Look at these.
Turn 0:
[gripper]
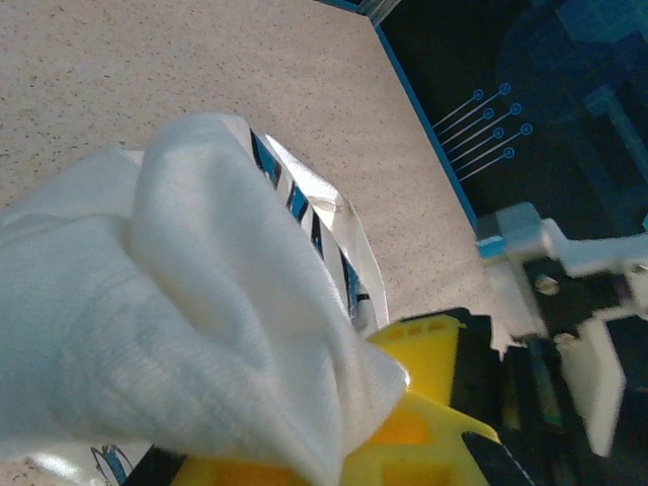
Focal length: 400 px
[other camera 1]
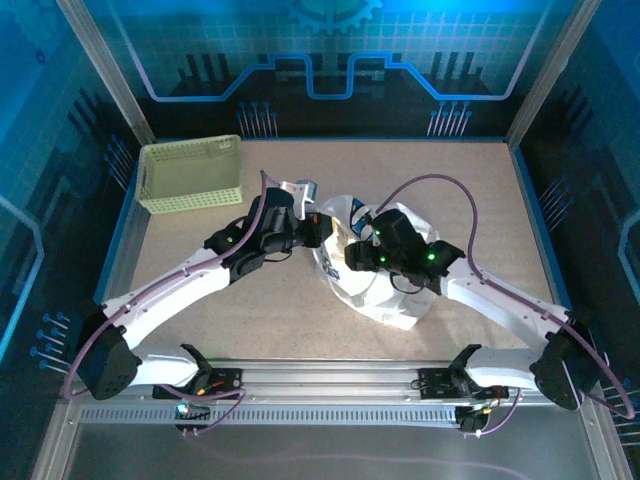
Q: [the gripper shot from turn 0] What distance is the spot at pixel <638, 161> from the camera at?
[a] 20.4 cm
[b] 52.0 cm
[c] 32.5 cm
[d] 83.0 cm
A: [b] 52.0 cm
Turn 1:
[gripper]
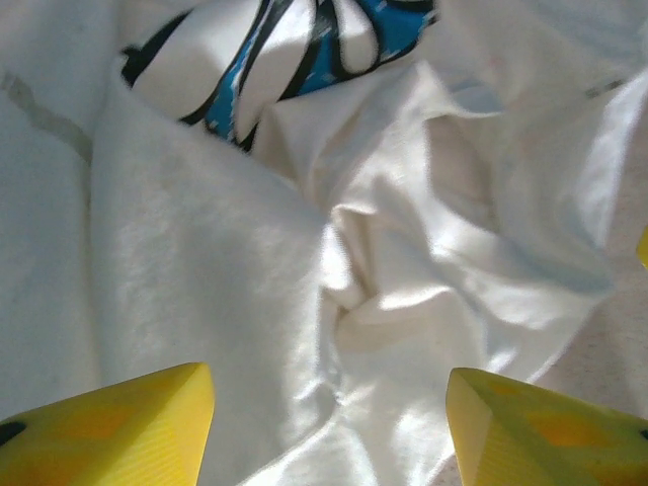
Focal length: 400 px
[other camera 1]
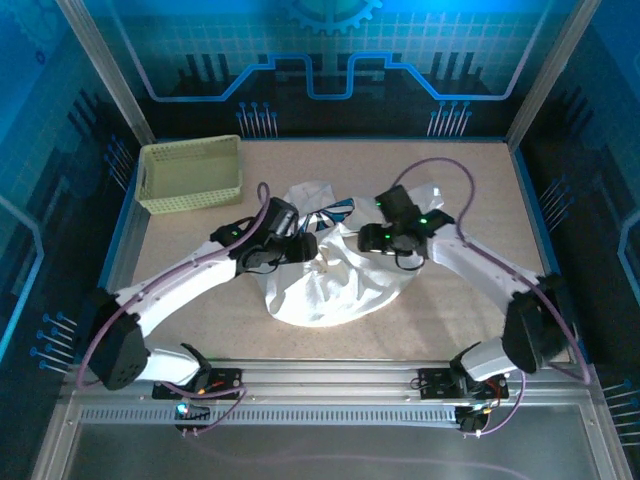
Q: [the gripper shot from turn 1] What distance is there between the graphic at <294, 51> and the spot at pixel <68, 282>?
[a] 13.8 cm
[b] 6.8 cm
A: [a] 13.8 cm
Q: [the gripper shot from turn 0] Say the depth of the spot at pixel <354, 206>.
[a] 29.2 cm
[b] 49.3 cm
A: [b] 49.3 cm
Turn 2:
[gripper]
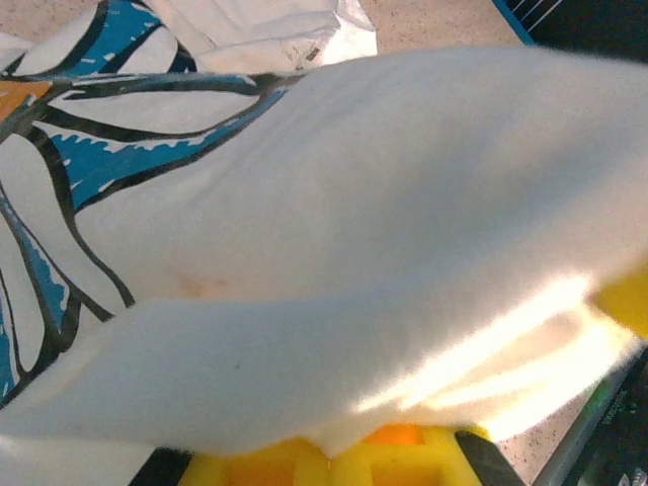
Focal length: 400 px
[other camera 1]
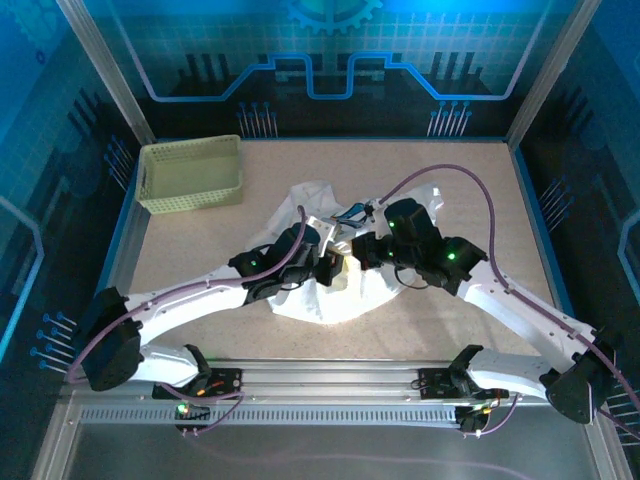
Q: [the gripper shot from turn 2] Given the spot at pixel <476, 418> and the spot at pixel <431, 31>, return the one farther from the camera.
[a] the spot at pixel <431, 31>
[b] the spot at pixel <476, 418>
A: [a] the spot at pixel <431, 31>
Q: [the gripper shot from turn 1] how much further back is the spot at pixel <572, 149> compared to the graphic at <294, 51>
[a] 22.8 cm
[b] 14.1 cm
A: [b] 14.1 cm
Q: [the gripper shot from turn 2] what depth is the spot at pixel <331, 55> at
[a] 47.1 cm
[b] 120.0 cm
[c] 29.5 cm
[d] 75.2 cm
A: [c] 29.5 cm
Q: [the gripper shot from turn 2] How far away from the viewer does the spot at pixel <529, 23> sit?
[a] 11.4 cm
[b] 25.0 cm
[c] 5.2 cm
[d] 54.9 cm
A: [d] 54.9 cm
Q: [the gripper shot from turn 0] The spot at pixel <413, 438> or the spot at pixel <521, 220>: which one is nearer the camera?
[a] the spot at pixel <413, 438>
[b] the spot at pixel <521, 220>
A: [a] the spot at pixel <413, 438>
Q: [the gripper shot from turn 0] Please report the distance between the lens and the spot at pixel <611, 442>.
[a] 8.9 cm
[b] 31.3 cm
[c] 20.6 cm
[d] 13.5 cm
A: [d] 13.5 cm
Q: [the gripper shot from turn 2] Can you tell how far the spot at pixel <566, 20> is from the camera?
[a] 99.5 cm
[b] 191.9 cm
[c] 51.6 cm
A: [c] 51.6 cm
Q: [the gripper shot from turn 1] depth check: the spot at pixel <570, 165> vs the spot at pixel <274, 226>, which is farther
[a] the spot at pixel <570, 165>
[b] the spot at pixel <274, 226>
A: [a] the spot at pixel <570, 165>
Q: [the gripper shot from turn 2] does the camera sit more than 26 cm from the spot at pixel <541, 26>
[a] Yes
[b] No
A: [a] Yes
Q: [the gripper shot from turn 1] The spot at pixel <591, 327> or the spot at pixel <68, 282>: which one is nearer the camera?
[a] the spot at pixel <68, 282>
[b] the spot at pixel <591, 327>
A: [a] the spot at pixel <68, 282>
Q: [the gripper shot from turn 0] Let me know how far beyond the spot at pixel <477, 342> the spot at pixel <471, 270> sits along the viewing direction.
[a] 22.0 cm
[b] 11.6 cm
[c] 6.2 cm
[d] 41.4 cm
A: [d] 41.4 cm
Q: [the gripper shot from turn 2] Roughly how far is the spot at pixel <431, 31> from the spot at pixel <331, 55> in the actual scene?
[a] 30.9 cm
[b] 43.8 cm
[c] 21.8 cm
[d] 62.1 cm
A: [c] 21.8 cm
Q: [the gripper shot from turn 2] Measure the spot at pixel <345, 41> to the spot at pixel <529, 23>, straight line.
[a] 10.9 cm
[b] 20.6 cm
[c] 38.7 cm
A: [c] 38.7 cm
